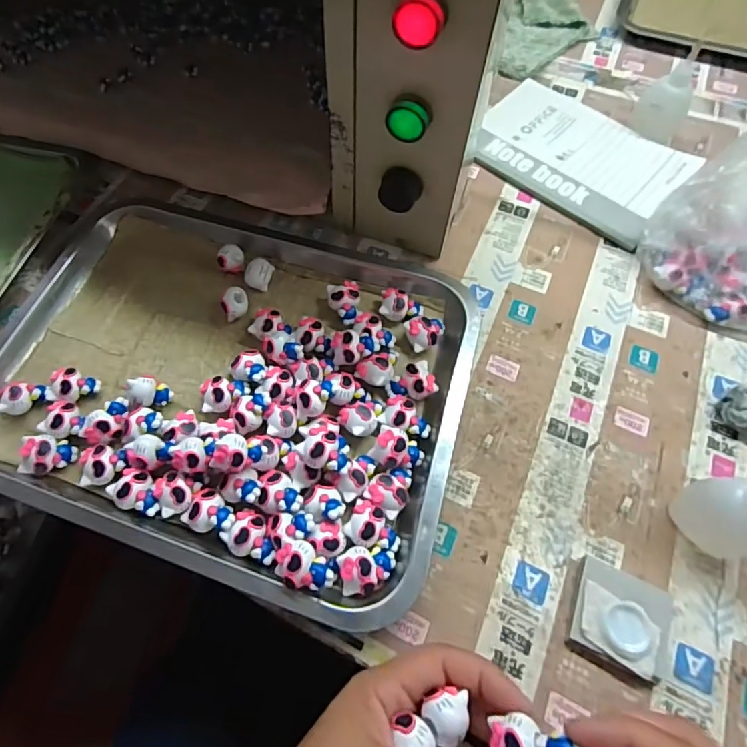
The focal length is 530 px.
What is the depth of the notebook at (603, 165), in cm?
52.1
